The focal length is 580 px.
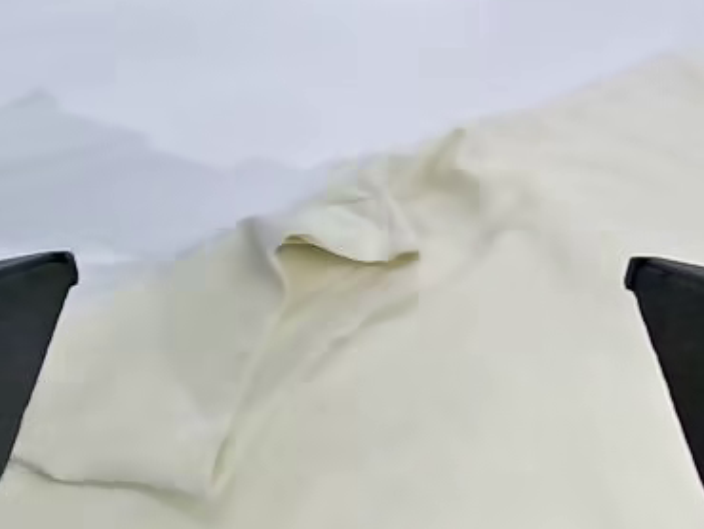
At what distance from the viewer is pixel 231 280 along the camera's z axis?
0.673 feet

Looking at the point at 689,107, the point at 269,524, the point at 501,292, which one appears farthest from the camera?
the point at 689,107

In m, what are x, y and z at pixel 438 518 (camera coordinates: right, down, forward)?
(0.024, 0.070, 0.164)

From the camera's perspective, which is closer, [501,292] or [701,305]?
[701,305]

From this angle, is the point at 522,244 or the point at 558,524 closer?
the point at 558,524

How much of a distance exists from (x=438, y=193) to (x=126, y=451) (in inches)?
6.01

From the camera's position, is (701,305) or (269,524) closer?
(701,305)

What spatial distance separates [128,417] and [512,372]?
0.121m

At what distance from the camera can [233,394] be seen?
17.9 cm

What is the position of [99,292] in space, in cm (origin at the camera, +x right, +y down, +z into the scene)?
(-8.5, 0.9, 19.7)

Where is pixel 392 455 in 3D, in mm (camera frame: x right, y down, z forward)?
(12, 56, 173)

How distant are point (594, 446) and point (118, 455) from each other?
14.1 cm

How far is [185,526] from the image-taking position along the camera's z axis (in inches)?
6.13

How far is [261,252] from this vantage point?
0.703 ft

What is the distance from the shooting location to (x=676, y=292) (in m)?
0.088

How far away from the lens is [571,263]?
22.8cm

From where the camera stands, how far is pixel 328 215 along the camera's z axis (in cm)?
22.7

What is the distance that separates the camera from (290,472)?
167mm

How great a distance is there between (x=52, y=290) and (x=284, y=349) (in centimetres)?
10.2

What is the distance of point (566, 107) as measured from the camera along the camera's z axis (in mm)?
295

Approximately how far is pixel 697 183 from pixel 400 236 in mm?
151

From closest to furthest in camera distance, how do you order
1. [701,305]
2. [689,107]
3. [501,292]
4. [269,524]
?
[701,305], [269,524], [501,292], [689,107]
